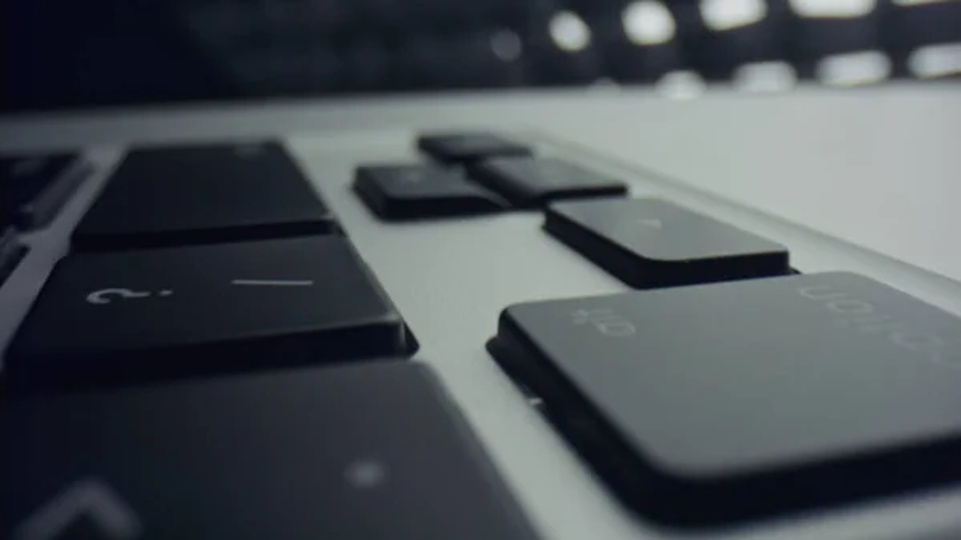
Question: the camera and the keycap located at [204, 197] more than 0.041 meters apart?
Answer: yes

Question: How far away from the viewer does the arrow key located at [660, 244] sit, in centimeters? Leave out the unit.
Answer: 8.3

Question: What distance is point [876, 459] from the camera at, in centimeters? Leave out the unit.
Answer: 6.1

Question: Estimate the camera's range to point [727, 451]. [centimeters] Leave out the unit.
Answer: 6.1

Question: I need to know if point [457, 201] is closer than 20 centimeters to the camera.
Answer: yes

